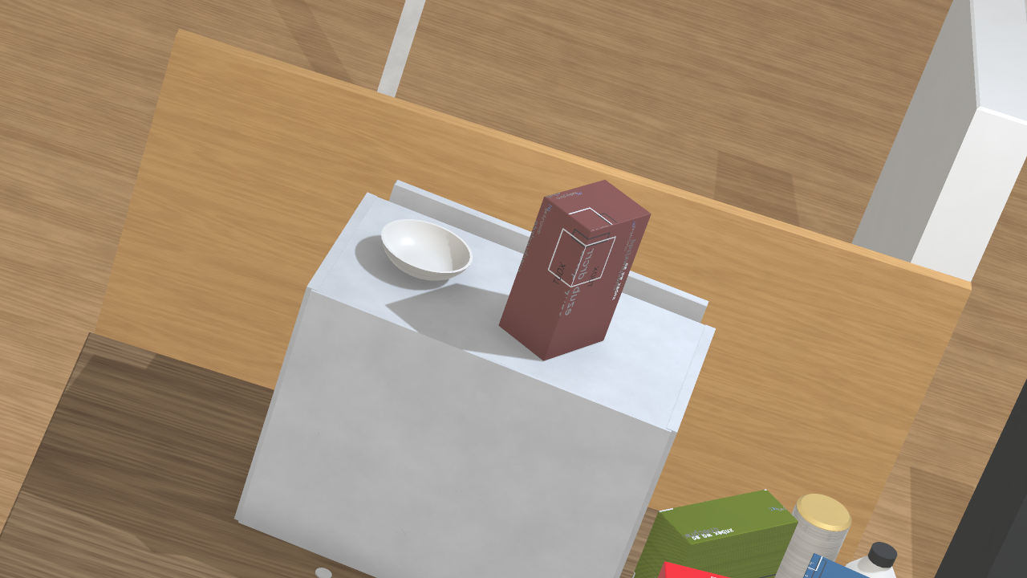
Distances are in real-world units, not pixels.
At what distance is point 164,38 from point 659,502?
212.7 cm

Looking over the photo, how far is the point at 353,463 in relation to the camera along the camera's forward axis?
10.702ft

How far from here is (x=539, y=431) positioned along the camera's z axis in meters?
3.191

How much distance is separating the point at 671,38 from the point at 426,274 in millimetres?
3140

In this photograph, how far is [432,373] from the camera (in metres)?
3.189

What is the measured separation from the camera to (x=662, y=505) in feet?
12.583

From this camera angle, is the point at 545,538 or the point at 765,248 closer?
the point at 545,538

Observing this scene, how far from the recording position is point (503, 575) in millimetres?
3283

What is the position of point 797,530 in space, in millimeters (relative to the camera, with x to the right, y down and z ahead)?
(320, 272, 3463)

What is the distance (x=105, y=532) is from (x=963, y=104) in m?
1.686

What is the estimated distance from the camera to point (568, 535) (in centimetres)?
324.1

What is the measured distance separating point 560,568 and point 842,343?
600mm

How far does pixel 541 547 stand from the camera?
3255mm

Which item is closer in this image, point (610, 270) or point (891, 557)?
point (610, 270)

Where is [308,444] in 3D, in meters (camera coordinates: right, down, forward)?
(-0.218, 0.165, 3.264)

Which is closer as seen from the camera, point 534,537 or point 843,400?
point 534,537

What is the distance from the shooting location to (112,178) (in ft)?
17.000
